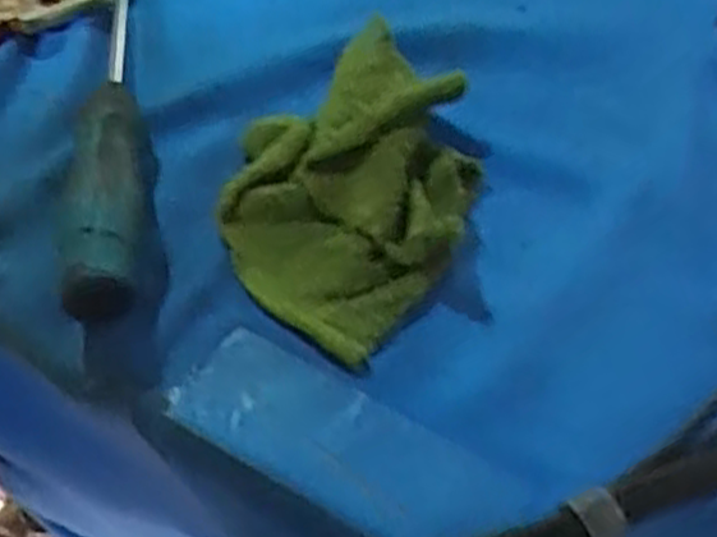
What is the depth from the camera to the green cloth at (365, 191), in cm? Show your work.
Edge pixels: (463, 72), (255, 300)
Real span parallel to the image plane ≈ 11.9 cm
Apparent span = √((463 − 255)² + (300 − 72)²) = 309 px
Focal length ≈ 950 px
Distance = focal length × real span ÷ apparent span = 950 × 11.9 ÷ 309 = 36.6 cm
